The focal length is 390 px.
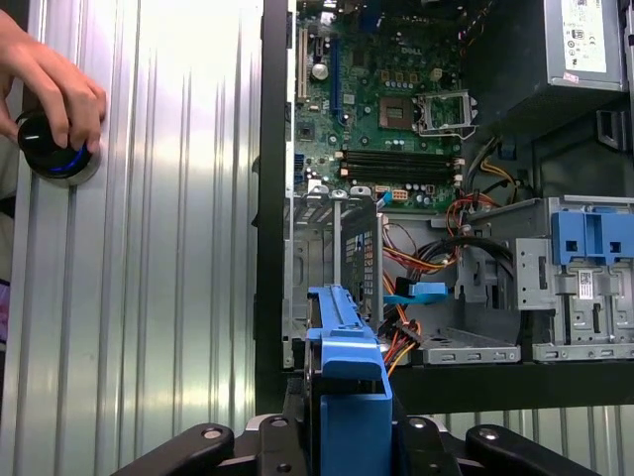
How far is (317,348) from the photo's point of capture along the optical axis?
128 millimetres

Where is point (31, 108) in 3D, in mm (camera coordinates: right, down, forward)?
(-316, -149, 428)

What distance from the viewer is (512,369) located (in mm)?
308

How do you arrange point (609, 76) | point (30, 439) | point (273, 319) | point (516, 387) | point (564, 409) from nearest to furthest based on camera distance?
point (273, 319)
point (516, 387)
point (609, 76)
point (30, 439)
point (564, 409)

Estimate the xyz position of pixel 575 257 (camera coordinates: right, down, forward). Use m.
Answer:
(0.221, 0.012, 0.333)

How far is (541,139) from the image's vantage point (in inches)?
19.57

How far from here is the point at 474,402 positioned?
301 mm

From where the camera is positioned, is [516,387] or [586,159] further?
[586,159]

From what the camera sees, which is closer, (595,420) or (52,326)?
(52,326)

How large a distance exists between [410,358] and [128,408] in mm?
316

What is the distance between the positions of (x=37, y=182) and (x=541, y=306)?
0.523 metres

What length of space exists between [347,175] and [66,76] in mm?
306

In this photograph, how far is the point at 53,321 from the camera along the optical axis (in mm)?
418

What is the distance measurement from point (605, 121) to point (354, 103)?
0.844ft

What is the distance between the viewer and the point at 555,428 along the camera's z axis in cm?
48.6

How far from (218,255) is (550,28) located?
40.3 centimetres

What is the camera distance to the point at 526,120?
433mm

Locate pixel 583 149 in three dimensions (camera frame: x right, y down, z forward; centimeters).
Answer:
(29.5, -10.4, 42.8)

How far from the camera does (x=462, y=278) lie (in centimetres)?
43.1

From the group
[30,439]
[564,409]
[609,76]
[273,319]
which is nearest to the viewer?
[273,319]

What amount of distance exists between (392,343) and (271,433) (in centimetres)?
20.3

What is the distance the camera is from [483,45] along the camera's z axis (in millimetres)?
457

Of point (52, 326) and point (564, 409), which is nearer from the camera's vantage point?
point (52, 326)
